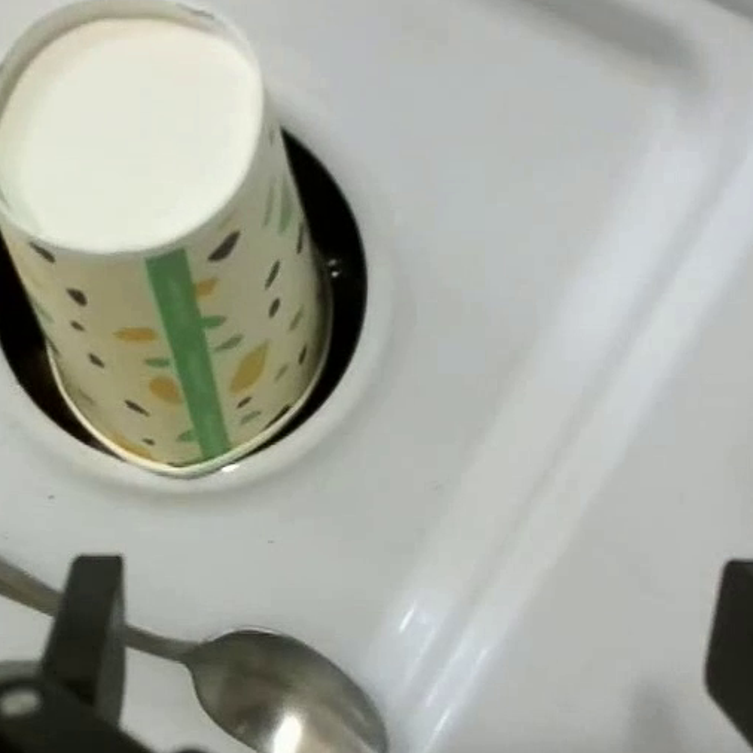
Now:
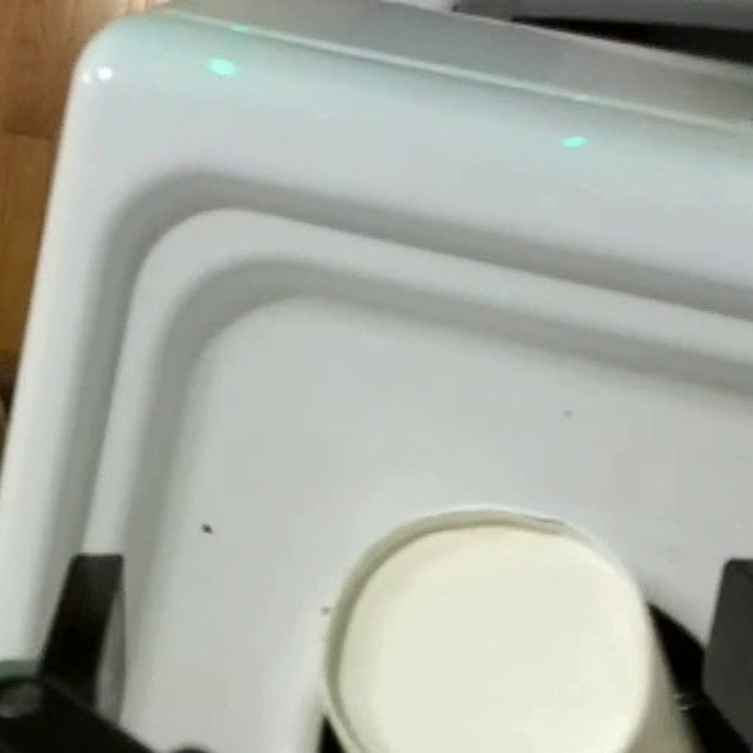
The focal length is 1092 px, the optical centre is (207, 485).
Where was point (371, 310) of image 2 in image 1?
out of view
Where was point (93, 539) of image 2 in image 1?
out of view
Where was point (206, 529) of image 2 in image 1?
out of view
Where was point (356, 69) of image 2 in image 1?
out of view
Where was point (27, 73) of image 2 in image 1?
out of view
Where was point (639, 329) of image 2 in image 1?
out of view
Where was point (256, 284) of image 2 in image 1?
out of view
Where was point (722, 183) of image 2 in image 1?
out of view
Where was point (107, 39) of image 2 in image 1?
out of view
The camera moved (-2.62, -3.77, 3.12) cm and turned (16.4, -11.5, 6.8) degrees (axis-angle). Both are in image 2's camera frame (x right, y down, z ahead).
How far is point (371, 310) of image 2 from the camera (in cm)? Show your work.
Match in image 1: out of view, so can't triangulate
Depth ~ 24.8 cm
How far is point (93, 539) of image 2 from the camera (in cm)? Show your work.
Match in image 1: out of view, so can't triangulate
Depth ~ 25.5 cm
